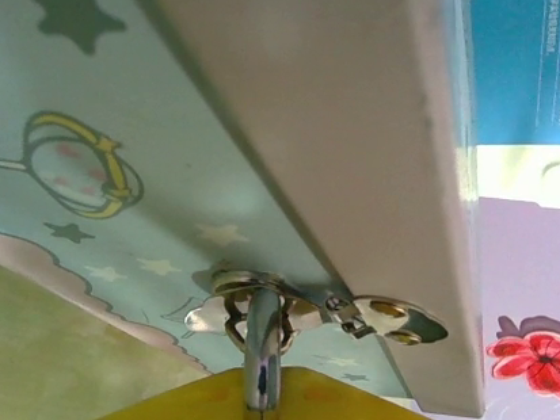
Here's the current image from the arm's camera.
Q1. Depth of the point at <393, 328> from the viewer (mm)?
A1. 97 mm

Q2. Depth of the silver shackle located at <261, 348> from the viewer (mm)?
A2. 77 mm

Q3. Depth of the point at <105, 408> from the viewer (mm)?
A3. 127 mm

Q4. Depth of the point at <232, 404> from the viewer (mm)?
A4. 76 mm

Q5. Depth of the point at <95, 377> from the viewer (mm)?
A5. 123 mm

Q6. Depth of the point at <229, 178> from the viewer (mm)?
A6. 64 mm

